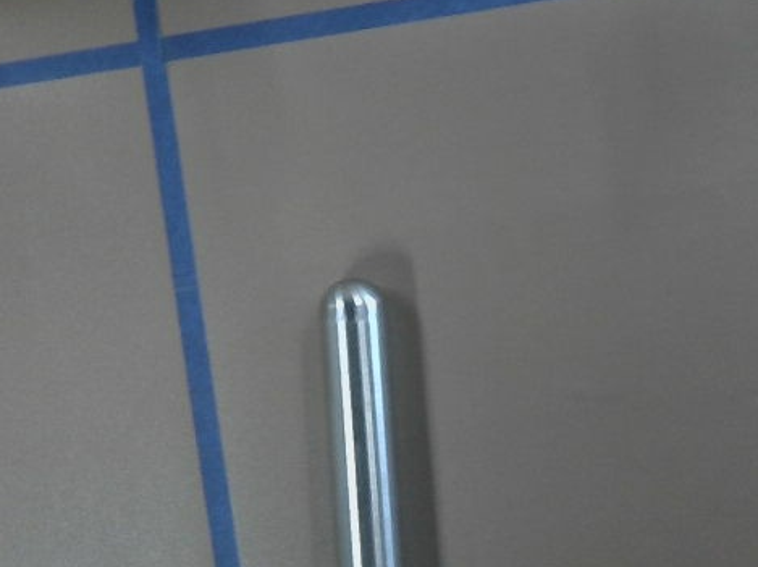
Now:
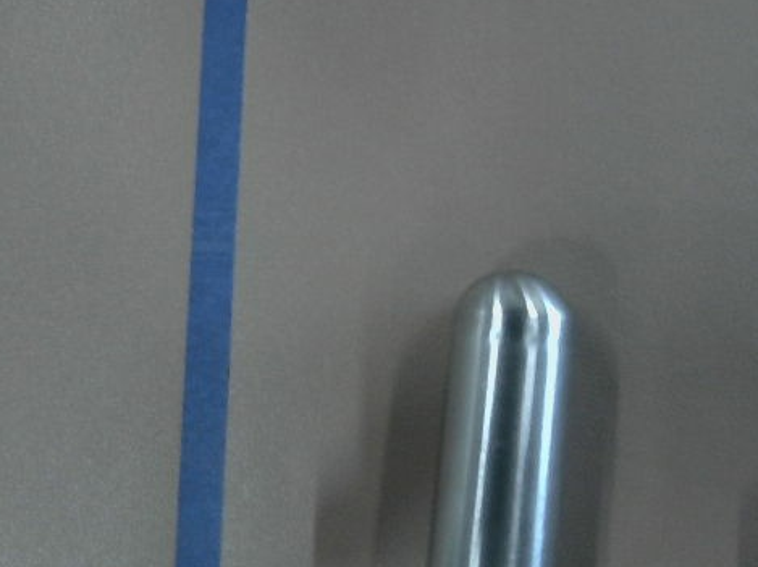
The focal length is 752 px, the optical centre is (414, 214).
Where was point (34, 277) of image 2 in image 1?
[90, 321]
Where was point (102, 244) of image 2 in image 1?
[124, 297]
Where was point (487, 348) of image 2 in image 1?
[336, 327]
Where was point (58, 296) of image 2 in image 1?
[106, 330]
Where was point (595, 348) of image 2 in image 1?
[406, 311]
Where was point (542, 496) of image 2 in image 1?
[378, 396]
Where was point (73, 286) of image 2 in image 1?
[113, 323]
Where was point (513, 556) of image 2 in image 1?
[367, 429]
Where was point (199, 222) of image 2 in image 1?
[175, 276]
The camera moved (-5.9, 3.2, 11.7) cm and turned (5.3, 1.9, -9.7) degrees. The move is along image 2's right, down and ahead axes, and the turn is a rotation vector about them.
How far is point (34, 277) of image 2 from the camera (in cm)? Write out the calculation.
Same point in image 1: (90, 321)
Lens distortion: small
Without the rotation = (90, 321) rotated by (-5.3, -1.9, 9.7) degrees = (35, 335)
Shift in y = 335 - 277 = 58 px
Pixels from centre = 335 - 214 = 121 px
Depth = (focal length * move down - pixels from centre * move ahead) / shift = (752 * 3.2 - 121 * 11.7) / 58 = (2406.4 - 1415.7) / 58 = 990.7 / 58 = 17.1 cm
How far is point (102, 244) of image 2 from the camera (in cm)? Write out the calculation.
Same point in image 1: (124, 297)
Lens distortion: small
Without the rotation = (124, 297) rotated by (-5.3, -1.9, 9.7) degrees = (75, 316)
Shift in y = 316 - 244 = 72 px
Pixels from centre = 316 - 214 = 102 px
Depth = (focal length * move down - pixels from centre * move ahead) / shift = (752 * 3.2 - 102 * 11.7) / 72 = (2406.4 - 1193.4) / 72 = 1213 / 72 = 16.8 cm
